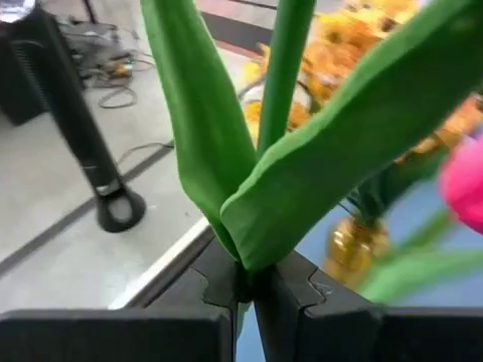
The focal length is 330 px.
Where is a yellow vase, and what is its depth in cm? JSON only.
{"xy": [358, 242], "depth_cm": 32.4}
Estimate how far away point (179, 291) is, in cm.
6.6
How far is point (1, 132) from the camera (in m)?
2.229
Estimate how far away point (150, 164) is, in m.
1.850
